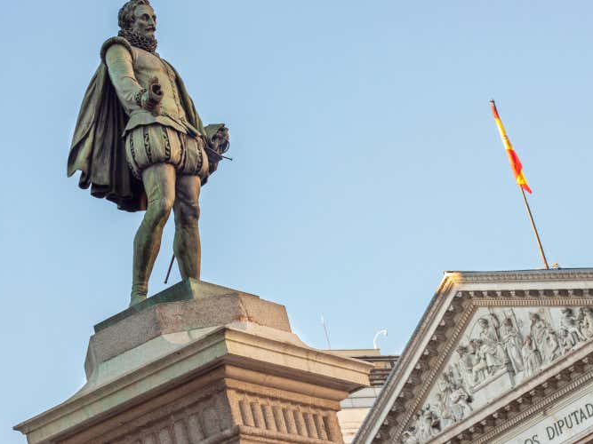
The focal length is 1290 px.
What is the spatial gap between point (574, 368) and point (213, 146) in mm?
29281

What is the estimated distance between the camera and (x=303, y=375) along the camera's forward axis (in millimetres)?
4422

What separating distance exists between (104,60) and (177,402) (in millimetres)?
1512

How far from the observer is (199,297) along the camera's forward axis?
4.51 m

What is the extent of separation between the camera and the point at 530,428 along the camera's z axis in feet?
114

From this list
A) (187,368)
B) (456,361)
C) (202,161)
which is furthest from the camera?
(456,361)

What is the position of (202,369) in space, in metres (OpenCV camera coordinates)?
(-0.30, 0.47, 4.15)

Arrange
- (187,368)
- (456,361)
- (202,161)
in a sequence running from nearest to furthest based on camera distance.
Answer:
(187,368), (202,161), (456,361)

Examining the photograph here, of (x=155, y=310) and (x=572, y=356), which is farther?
(x=572, y=356)

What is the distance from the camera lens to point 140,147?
4747 mm

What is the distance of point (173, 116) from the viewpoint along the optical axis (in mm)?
4847

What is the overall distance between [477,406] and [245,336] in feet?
112

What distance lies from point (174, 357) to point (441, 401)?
35.7 m

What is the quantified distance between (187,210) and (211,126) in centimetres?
44

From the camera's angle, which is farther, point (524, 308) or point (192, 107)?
point (524, 308)

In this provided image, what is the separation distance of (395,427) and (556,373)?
8146mm

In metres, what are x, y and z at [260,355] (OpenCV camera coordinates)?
(-0.12, 0.44, 4.21)

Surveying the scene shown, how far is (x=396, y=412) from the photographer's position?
1592 inches

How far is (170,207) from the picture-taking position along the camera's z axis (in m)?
4.72

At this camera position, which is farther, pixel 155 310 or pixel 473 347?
pixel 473 347

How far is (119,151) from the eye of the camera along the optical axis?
16.6ft

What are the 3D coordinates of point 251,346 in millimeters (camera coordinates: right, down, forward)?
(-147, 405, 4190)

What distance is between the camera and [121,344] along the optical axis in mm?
4474
